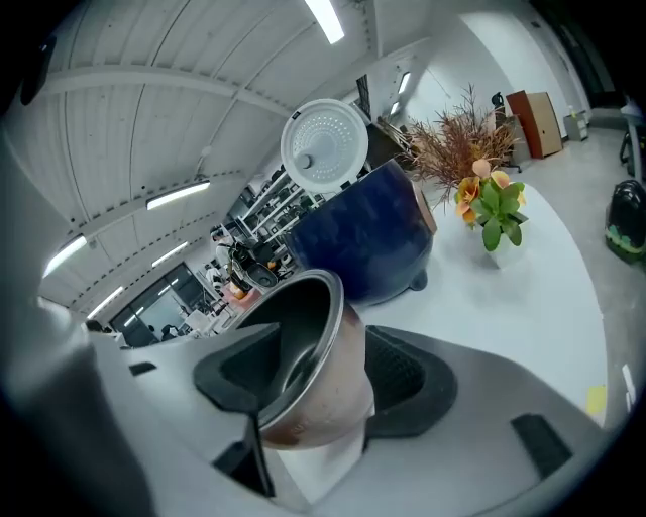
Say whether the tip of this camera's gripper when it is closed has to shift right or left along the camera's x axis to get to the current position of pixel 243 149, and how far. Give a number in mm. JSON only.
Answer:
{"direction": "left", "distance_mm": 1627}

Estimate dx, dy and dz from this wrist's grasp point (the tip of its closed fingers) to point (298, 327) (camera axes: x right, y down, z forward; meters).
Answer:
(-0.037, 0.088, 0.161)

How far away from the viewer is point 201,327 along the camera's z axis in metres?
2.634

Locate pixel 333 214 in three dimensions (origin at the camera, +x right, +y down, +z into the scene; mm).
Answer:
(15, -50, 194)

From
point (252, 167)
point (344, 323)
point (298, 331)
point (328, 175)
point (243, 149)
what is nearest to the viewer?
point (344, 323)

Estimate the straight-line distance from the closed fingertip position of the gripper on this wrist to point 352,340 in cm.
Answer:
4.9

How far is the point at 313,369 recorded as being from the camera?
0.086m

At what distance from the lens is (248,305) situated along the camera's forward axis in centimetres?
271.3

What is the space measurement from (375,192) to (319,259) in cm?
12.4

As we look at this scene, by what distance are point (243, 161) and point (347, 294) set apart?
13.163ft

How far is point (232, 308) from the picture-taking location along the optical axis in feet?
12.876

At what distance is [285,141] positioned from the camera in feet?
1.327

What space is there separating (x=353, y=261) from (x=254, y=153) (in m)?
3.996

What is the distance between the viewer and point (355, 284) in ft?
0.751

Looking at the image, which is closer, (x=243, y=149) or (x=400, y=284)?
(x=400, y=284)

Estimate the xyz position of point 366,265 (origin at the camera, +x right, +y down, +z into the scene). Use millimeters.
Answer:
(65, 18, 214)

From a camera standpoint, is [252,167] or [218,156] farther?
[252,167]

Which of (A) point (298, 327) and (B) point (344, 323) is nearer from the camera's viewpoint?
(B) point (344, 323)

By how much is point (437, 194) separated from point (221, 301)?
5.509 m

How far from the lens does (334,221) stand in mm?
198

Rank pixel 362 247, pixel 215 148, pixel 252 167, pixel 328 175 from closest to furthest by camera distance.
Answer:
pixel 362 247, pixel 328 175, pixel 215 148, pixel 252 167

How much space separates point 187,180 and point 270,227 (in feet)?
6.926

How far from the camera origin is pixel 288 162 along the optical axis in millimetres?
437

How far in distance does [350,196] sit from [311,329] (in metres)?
0.236

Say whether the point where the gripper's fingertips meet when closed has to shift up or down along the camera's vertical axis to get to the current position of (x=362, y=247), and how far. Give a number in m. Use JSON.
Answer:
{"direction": "up", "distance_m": 0.060}

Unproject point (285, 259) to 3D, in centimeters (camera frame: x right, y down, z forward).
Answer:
(-90.3, 15.6, 368.5)

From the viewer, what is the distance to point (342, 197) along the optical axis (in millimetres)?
184
